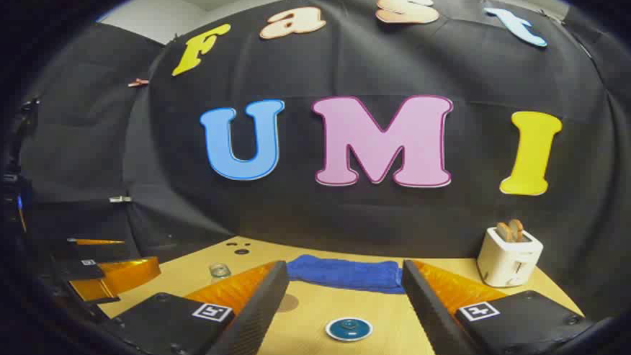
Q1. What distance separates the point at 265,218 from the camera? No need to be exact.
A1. 83 centimetres.

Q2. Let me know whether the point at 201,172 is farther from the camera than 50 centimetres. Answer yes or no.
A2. Yes.

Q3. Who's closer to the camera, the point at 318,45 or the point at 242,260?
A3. The point at 318,45.

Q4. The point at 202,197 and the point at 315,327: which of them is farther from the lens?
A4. The point at 202,197.

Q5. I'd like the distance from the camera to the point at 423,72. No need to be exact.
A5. 56 centimetres.

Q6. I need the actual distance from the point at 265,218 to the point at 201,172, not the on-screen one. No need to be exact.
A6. 35 centimetres.

